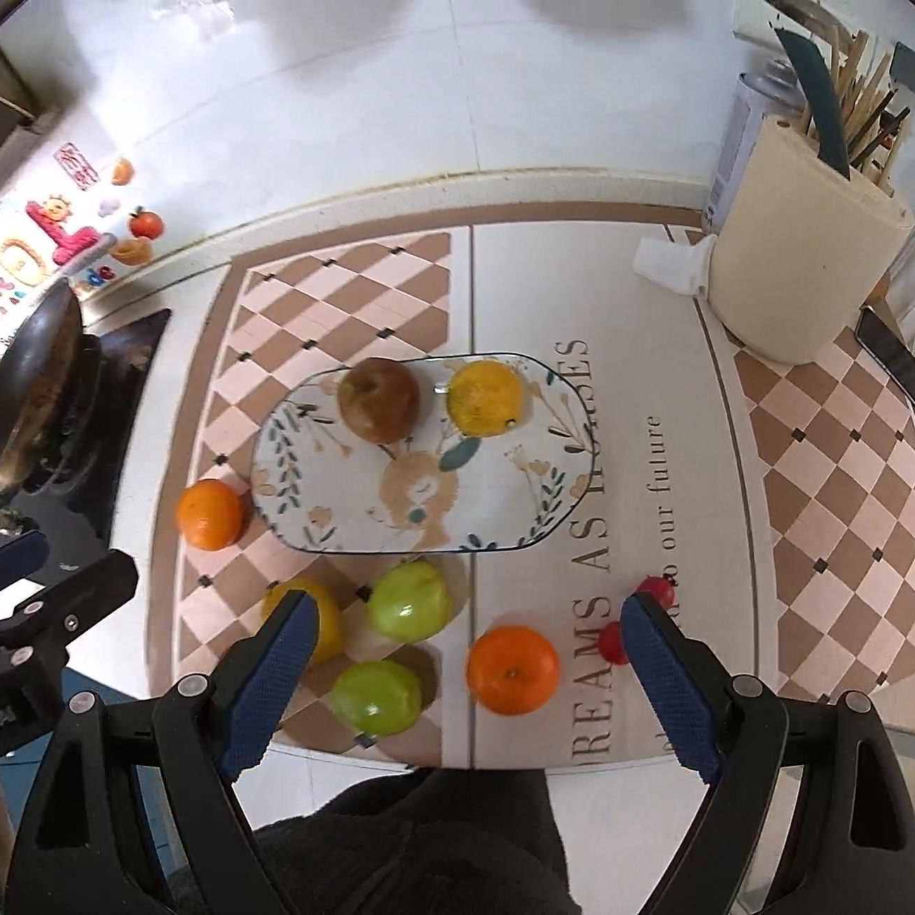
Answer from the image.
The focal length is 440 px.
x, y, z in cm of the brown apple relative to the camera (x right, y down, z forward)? (-6.3, -5.6, 30.6)
